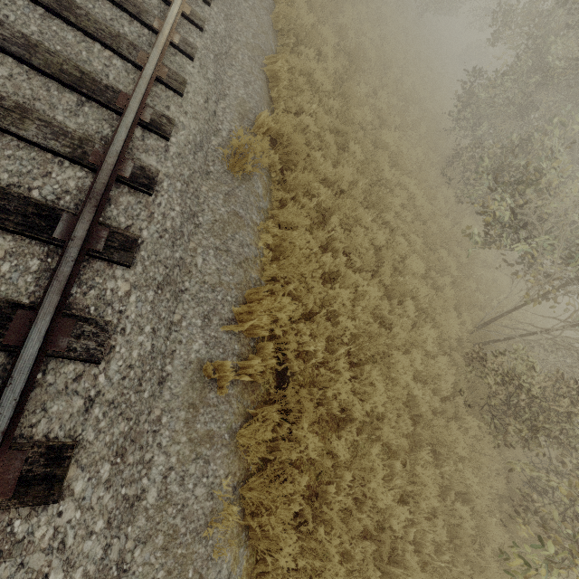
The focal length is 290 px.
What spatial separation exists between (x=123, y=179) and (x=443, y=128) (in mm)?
17386

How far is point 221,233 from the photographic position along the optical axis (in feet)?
13.4

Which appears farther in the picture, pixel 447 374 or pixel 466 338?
pixel 466 338

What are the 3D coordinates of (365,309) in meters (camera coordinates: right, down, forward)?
(1.54, 0.42, 5.92)

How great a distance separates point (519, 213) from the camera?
323 inches

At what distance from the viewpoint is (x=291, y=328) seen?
4805mm

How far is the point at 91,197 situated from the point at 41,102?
4.36 ft

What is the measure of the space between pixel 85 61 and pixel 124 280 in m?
2.92

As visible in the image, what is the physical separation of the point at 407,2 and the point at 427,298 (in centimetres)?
3124

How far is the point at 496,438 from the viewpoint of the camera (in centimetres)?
640

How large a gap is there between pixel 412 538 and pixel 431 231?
7917mm

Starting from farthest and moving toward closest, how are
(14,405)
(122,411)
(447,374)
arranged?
(447,374) > (122,411) > (14,405)

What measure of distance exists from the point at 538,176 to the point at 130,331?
10.7 meters

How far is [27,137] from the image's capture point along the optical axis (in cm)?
281

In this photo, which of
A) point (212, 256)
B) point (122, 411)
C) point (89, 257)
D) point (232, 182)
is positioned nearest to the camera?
point (122, 411)

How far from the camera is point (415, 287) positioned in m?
7.45

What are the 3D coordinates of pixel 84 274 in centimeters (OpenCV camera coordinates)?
(-194, -14, 274)

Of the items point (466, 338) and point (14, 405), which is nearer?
point (14, 405)

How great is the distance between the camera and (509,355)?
7168mm

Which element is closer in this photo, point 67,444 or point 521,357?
point 67,444

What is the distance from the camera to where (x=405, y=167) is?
9.71 meters

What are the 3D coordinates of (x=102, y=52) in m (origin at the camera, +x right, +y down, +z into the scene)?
(-2.44, -3.08, 3.77)

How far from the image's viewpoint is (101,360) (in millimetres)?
2537
